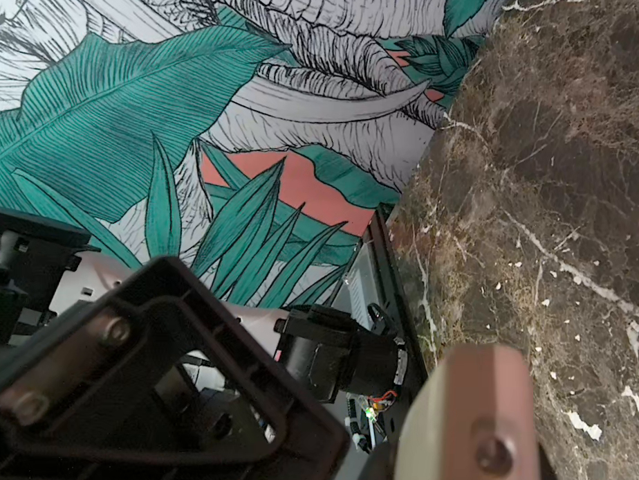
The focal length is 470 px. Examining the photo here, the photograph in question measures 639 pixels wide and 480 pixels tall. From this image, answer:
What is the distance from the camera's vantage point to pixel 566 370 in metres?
0.316

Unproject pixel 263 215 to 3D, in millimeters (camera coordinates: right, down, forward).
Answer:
(-81, -39, 812)

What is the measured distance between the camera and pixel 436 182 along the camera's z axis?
2.027ft

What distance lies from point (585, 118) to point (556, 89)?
6.5 cm

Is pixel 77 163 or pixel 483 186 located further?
pixel 77 163

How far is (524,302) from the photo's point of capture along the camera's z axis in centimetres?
38.0

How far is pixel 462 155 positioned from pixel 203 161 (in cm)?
39.5

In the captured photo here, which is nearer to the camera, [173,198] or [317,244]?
[173,198]

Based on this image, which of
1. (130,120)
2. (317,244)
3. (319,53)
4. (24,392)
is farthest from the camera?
(317,244)

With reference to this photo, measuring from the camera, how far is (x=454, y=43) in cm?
66.9

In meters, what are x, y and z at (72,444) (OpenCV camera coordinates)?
(-0.051, 0.041, 0.126)

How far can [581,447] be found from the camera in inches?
11.33

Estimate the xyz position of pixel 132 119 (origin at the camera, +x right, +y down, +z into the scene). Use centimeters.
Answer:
(-24.6, -16.0, 73.0)

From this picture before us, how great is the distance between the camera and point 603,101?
0.346 m

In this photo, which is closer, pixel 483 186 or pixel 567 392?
pixel 567 392

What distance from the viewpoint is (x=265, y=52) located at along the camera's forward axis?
679mm

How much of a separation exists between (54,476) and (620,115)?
0.382m

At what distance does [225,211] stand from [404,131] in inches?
12.11

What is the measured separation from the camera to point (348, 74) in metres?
0.695

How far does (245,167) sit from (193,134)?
0.083 metres

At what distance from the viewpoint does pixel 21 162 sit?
0.762m

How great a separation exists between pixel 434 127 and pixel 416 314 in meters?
0.319

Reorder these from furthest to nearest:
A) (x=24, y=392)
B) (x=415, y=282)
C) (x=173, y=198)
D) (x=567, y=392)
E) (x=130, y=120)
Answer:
(x=173, y=198)
(x=130, y=120)
(x=415, y=282)
(x=567, y=392)
(x=24, y=392)
